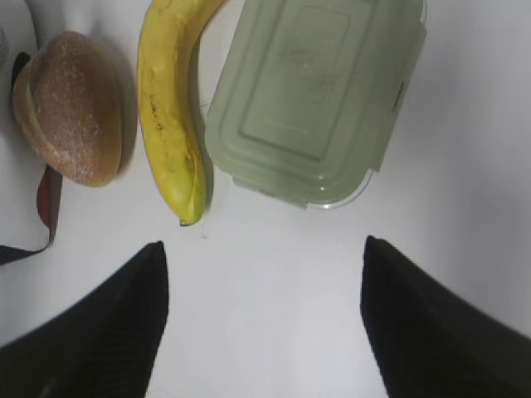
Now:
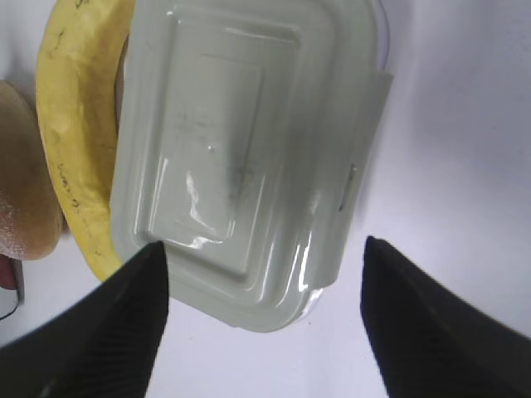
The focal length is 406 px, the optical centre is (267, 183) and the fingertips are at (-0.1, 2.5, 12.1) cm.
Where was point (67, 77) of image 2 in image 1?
[170, 30]
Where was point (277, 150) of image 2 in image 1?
[354, 68]
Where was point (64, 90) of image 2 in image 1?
[165, 40]
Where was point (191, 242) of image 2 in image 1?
[278, 136]
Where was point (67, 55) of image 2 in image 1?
[174, 13]
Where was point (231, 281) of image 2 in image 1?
[308, 161]
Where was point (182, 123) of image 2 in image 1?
[283, 51]
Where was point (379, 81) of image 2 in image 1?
[421, 30]
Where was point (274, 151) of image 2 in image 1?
[352, 69]
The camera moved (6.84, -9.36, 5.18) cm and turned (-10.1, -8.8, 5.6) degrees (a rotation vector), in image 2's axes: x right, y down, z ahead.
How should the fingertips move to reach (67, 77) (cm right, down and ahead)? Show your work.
Same point in image 1: (170, 30)
Lens distortion: small
Without the rotation = (170, 30) rotated by (10.1, 8.8, -5.6) degrees = (210, -44)
Parallax in x = 210 - 67 = 143 px
Pixels from centre = 210 - 267 = -57 px
Depth = (focal length * move right - pixels from centre * move ahead) / parallax = (406 * 6.84 - (-57) * 5.18) / 143 = (2777.04 - (-295.26)) / 143 = 3072.3 / 143 = 21.5 cm
Right of the camera = (x - centre x) * depth / focal length = (67 - 267) * 21.5 / 406 = -10.6 cm
Down from the camera = (y - centre y) * depth / focal length = (77 - 183) * 21.5 / 406 = -5.6 cm
From the fingertips = (right, down, depth) - fingertips = (-10.6, -5.6, 21.5) - (-0.1, 2.5, 12.1) = (-10.5, -8.1, 9.4) cm
Would the fingertips close on that exact spot? no
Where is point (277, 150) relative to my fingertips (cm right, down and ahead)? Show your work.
Same point in image 1: (354, 68)
Lens distortion: small
Without the rotation = (354, 68) rotated by (10.1, 8.8, -5.6) degrees = (414, -34)
Parallax in y = -34 - 150 = -184 px
Pixels from centre = -34 - 183 = -217 px
Depth = (focal length * move down - pixels from centre * move ahead) / parallax = (406 * (-9.36) - (-217) * 5.18) / (-184) = (-3800.16 - (-1124.06)) / (-184) = -2676.1 / (-184) = 14.5 cm
Right of the camera = (x - centre x) * depth / focal length = (277 - 267) * 14.5 / 406 = 0.4 cm
Down from the camera = (y - centre y) * depth / focal length = (150 - 183) * 14.5 / 406 = -1.2 cm
From the fingertips = (right, down, depth) - fingertips = (0.4, -1.2, 14.5) - (-0.1, 2.5, 12.1) = (0.5, -3.7, 2.4) cm
Would the fingertips close on that exact spot? no
